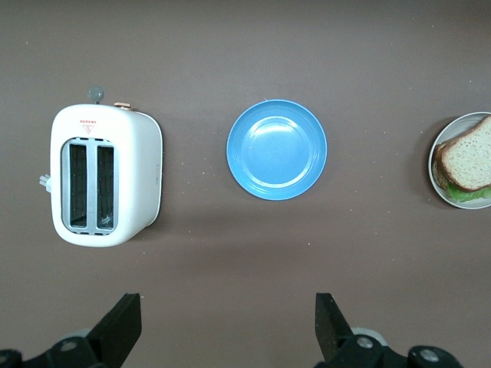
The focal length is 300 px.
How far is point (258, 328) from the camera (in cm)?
66.3
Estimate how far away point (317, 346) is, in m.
0.672
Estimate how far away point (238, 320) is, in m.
0.659
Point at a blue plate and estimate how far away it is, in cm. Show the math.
Location: (277, 143)
Opposite edges: (241, 114), (312, 185)
Apparent size = √((312 − 241)² + (185 − 114)²) = 100 px
Actual size ≈ 19.8 cm
Distance = focal length × actual size / apparent size = 300 × 19.8 / 100 = 59.4 cm
